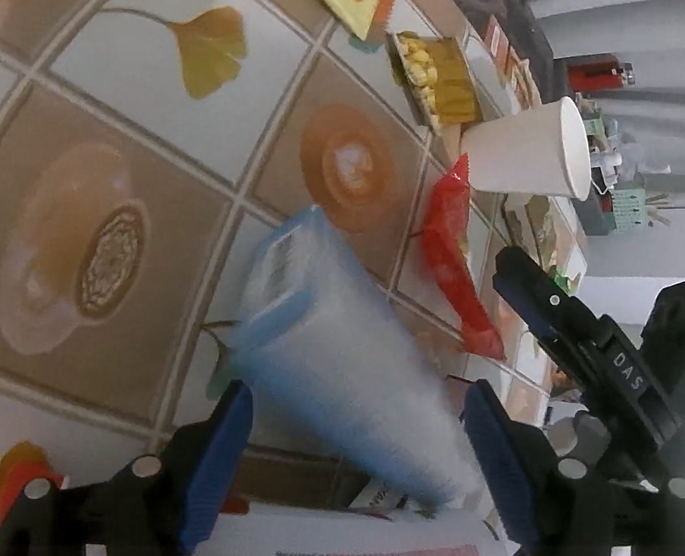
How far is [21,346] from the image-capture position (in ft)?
0.317

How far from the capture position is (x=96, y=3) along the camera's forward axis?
105 millimetres

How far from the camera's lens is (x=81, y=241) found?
0.369ft

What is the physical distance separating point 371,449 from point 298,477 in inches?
1.95

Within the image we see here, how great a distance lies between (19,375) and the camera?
0.095 meters

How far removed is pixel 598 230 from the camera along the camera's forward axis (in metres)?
1.118

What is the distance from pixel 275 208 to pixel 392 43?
146 millimetres

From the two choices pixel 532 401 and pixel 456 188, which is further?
pixel 532 401

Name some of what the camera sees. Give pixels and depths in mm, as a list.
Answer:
- box [335,368]: 130 mm

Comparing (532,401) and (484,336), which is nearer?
(484,336)

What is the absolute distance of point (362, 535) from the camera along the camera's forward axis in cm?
11.6

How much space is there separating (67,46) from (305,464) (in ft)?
0.674

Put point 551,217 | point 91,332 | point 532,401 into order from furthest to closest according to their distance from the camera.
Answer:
1. point 532,401
2. point 551,217
3. point 91,332

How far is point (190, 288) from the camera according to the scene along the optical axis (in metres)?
0.141

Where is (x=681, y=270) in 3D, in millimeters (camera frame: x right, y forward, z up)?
(1141, 990, 37)

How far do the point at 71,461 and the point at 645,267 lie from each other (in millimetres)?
1508

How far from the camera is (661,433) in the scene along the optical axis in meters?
0.138

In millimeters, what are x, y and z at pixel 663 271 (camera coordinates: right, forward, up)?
(1088, 1039, 32)
